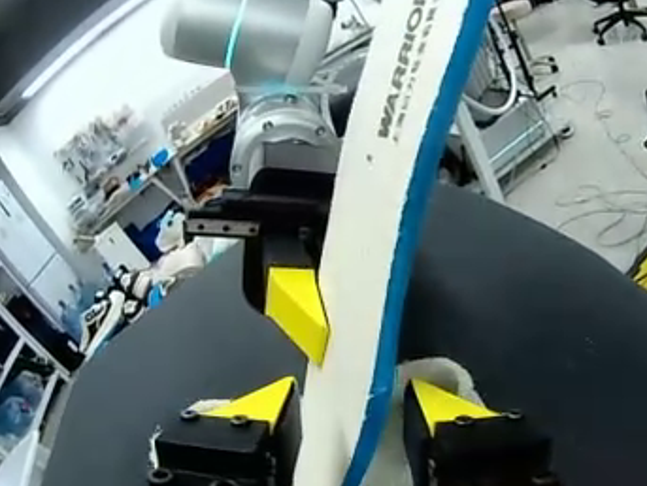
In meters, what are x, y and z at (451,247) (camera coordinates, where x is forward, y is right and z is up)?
(0.324, 0.108, -0.004)

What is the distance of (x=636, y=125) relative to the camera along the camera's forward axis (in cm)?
140.4

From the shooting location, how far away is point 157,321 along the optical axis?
580 mm

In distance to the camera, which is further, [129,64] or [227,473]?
[129,64]

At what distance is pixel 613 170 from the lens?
1.30m

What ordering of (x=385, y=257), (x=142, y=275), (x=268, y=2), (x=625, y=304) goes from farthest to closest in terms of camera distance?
(x=142, y=275) → (x=268, y=2) → (x=625, y=304) → (x=385, y=257)

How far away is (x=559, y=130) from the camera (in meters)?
1.64

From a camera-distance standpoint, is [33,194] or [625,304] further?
[33,194]

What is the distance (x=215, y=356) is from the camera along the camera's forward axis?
0.40m

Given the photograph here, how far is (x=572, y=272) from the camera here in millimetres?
228

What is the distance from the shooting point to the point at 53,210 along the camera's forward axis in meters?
3.86

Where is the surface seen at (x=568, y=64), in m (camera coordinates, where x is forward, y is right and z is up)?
(2.274, 1.747, 1.301)

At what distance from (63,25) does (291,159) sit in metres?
4.84

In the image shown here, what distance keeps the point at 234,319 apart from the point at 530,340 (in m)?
0.32

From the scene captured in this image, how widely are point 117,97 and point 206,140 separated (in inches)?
50.87

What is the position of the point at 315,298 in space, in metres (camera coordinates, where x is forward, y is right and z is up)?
(0.162, -0.003, -0.023)

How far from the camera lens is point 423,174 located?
87 millimetres

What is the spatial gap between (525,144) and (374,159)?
1.75 metres

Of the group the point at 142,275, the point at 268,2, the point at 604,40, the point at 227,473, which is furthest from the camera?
the point at 604,40

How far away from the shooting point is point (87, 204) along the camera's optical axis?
4.01 metres

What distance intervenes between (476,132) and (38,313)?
3.83 meters

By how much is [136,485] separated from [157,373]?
0.17 m

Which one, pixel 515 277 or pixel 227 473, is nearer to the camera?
pixel 227 473
